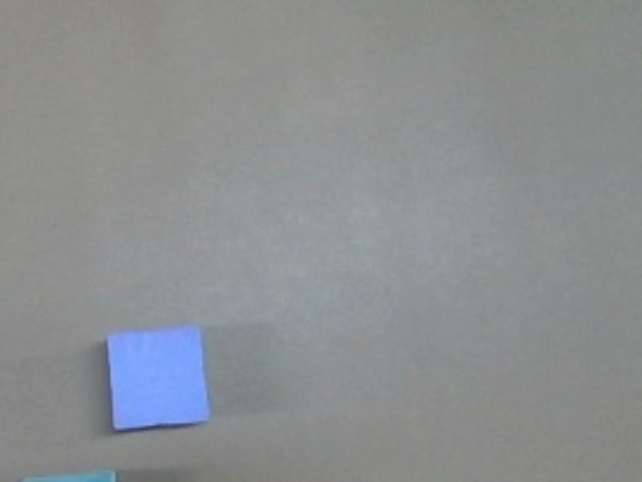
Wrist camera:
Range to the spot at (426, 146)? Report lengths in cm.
About 65.2 centimetres.
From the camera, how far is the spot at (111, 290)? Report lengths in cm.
About 60.9 centimetres.
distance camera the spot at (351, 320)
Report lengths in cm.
About 62.9 centimetres.
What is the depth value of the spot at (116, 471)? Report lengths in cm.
About 59.3 centimetres.
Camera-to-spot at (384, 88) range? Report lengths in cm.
About 65.3 centimetres.
